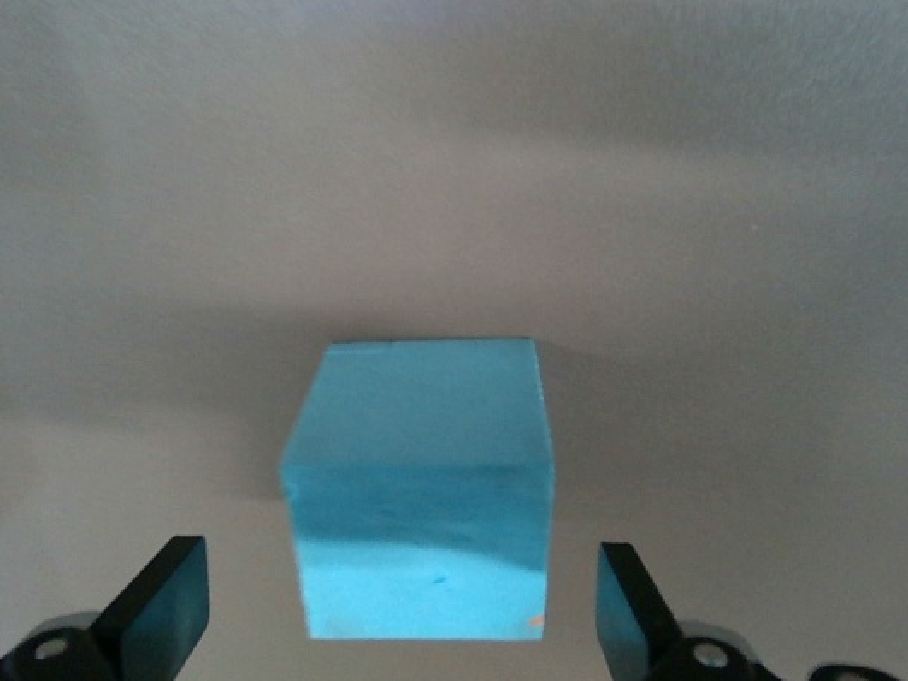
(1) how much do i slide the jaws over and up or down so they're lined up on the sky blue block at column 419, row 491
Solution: I'd say 5 mm to the right and 25 mm up.
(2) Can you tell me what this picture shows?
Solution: A light blue block sits on a plain greyish-beige surface, with the two black fingers of a gripper reaching in from the bottom corners.
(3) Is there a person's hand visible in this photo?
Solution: No, there is no person's hand in view.
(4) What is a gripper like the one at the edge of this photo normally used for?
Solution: It is normally used for grasping and picking up objects.
